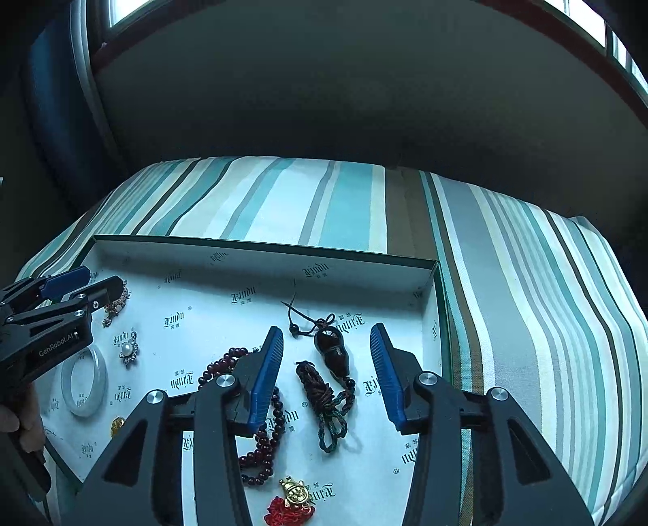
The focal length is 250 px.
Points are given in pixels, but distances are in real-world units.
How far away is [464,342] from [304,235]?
0.154 metres

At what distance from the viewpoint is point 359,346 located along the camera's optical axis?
5.84 inches

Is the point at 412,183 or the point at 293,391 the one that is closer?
the point at 293,391

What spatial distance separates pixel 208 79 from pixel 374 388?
0.590 m

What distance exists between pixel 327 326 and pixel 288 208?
13.5cm

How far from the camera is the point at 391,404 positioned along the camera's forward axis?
3.01 inches

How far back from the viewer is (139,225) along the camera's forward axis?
0.848 feet

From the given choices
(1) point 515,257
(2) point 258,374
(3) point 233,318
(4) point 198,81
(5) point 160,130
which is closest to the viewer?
(2) point 258,374

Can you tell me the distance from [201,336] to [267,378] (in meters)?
0.093

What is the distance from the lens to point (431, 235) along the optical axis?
0.231 m

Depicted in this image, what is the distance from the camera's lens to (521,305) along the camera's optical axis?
173 mm

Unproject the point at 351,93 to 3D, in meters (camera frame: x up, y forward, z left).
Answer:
(0.319, 0.360, -0.043)

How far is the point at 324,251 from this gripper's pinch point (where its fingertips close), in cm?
5.5

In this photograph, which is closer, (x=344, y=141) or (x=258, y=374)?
(x=258, y=374)

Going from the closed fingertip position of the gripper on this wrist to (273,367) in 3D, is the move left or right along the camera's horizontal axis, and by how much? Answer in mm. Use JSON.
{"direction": "left", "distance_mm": 23}

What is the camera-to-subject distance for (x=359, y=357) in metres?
0.144

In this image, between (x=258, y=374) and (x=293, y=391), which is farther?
(x=293, y=391)

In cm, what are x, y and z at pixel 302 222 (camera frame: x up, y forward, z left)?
(4.4, 22.2, 2.3)

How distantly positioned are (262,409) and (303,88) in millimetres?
483

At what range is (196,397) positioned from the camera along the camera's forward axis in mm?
67

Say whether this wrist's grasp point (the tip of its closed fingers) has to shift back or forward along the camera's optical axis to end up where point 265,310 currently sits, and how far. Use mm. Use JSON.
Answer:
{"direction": "forward", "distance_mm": 36}

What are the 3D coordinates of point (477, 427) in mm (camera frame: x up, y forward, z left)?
(-54, 61, -52)

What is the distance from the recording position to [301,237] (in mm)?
210

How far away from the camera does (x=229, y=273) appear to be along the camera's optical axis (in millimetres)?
177

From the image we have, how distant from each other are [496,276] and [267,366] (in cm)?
21.6

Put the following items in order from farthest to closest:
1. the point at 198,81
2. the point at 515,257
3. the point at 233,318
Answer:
the point at 198,81
the point at 515,257
the point at 233,318

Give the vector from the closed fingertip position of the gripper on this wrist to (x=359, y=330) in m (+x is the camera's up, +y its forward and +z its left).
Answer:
(-0.001, 0.025, -0.019)
